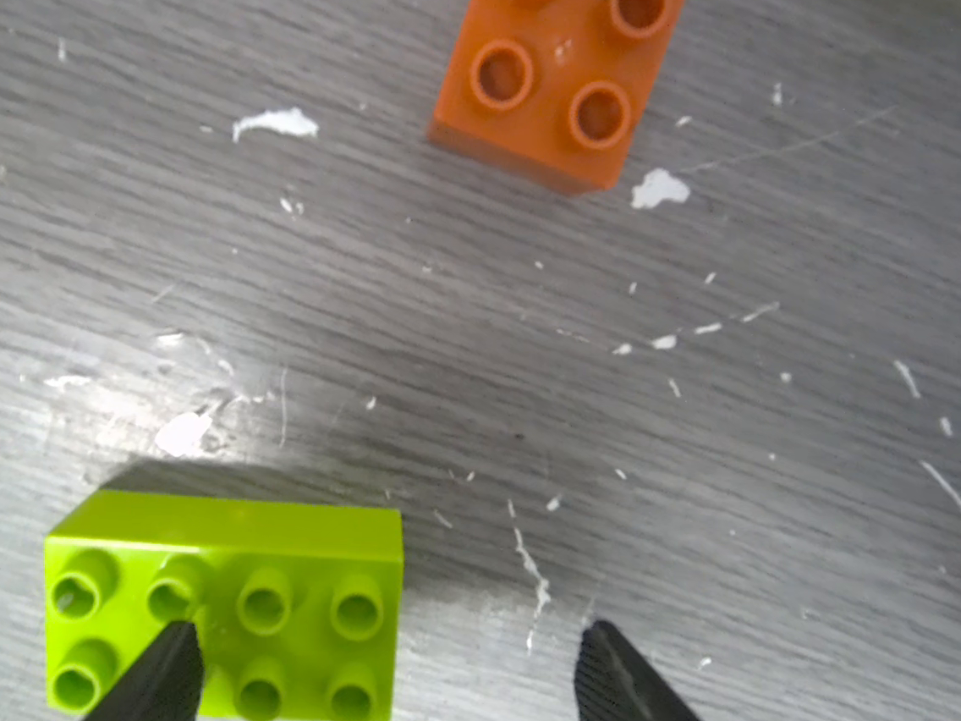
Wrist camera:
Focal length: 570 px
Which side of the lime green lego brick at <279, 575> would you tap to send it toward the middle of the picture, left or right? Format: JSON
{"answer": "left"}
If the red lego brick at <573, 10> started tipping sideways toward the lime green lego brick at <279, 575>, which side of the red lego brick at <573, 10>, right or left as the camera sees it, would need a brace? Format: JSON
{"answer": "left"}
